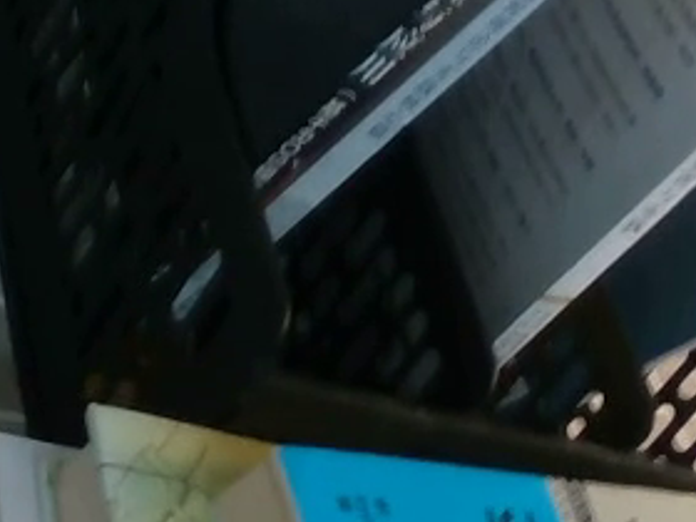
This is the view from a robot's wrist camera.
**Let me know the depth of the spot at <617, 381>.**
49.4 centimetres

**From where this photo was taken, how far away is the stand located at <135, 190>?**
41.4 centimetres

**what depth is the spot at <229, 137> at**
38.9 centimetres

